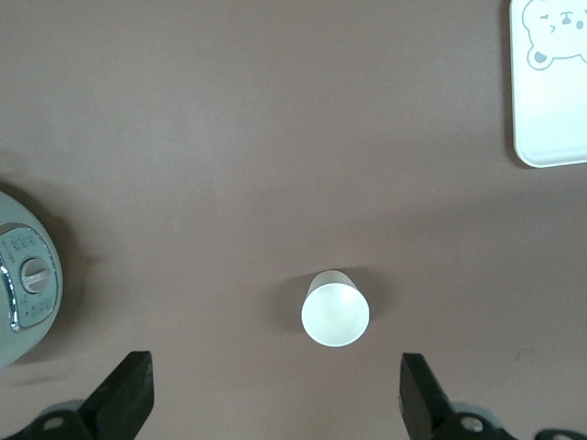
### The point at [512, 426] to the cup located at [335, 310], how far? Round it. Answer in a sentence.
The 3D distance between the point at [512, 426] and the cup located at [335, 310] comes to 14 inches.

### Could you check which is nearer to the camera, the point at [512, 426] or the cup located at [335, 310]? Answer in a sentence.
Of the point at [512, 426] and the cup located at [335, 310], the lower depth value goes to the cup located at [335, 310].

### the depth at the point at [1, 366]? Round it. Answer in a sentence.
In camera coordinates, the point at [1, 366] has a depth of 19 inches.

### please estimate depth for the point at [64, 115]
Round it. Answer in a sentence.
Measured from the camera, the point at [64, 115] is 21 inches away.

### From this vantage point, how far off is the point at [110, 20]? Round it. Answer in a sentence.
Along the camera's viewing axis, the point at [110, 20] is 20 inches out.

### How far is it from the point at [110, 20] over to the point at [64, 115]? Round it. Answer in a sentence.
The vector from the point at [110, 20] to the point at [64, 115] has a length of 5 inches.

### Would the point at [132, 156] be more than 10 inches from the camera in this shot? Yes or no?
yes

